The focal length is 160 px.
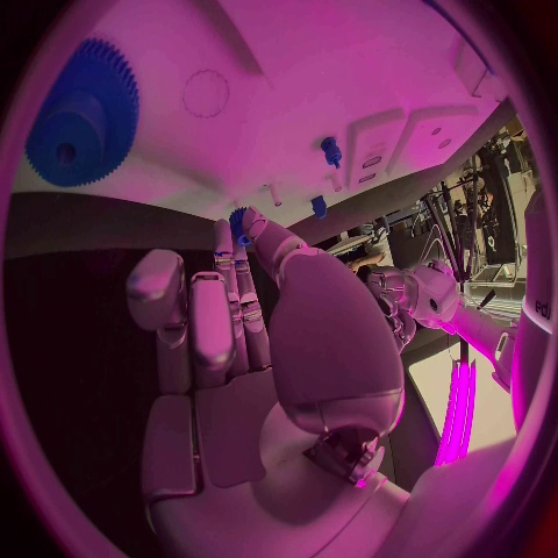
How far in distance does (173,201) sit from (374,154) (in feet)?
0.647

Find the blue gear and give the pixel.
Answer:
(83,116)

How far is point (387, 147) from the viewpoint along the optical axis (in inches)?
4.42

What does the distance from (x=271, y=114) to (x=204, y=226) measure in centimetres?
15.0

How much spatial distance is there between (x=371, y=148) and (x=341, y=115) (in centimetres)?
5.3

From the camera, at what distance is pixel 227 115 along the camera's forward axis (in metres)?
0.066

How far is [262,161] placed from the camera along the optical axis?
113 mm

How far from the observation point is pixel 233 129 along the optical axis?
0.077 m

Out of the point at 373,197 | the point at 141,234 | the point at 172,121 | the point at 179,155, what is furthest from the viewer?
the point at 373,197

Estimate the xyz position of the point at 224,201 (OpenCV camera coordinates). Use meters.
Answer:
(-0.050, -0.063, 0.148)

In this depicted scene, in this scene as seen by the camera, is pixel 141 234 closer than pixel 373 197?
Yes

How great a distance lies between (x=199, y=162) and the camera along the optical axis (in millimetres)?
90

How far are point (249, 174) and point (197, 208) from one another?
6.1cm

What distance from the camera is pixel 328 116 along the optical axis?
0.275ft

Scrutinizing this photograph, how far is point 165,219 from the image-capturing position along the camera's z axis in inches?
5.39

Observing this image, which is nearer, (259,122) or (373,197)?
(259,122)

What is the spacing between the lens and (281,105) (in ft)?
0.229

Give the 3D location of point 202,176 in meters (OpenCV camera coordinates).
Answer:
(-0.055, -0.064, 0.104)
